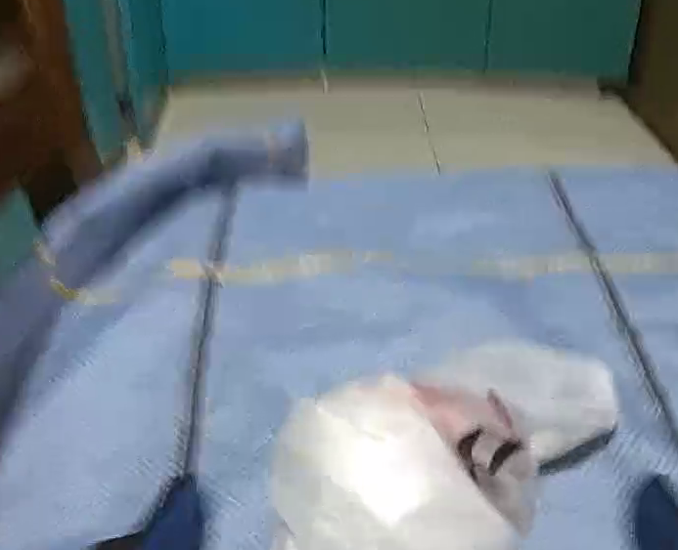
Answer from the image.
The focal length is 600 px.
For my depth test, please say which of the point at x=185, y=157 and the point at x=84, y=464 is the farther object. point at x=185, y=157
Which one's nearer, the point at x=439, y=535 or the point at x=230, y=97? point at x=439, y=535
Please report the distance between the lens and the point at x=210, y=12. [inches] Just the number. 56.4
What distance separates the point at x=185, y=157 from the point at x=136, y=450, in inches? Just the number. 6.4
